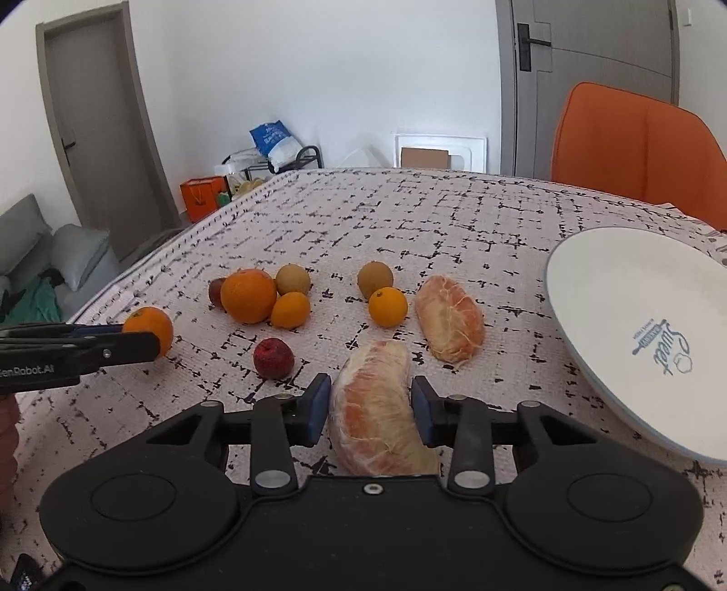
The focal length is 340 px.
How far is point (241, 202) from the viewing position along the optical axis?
446 millimetres

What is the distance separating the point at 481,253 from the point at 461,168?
1461mm

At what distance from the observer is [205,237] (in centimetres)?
36.7

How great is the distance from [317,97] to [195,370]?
1838 mm

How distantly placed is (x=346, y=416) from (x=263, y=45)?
2.13 m

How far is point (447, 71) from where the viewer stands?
4.257 feet

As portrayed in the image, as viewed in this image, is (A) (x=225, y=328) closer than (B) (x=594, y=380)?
No

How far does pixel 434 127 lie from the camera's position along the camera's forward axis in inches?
59.04

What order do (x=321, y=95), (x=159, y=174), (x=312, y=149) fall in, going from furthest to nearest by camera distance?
(x=159, y=174) > (x=312, y=149) > (x=321, y=95)

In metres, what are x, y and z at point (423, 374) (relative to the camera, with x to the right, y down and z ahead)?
(0.028, 0.041, 0.183)

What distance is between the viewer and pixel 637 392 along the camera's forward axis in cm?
14.0

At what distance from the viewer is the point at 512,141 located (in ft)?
4.49

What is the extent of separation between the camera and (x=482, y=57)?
1185mm

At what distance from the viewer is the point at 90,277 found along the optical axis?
110.7 cm

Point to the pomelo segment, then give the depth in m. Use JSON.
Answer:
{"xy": [380, 409], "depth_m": 0.112}

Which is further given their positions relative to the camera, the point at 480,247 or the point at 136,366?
the point at 480,247

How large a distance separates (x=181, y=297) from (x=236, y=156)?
1851 millimetres

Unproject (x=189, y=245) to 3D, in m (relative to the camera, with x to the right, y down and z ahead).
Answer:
(-0.217, -0.064, 0.355)
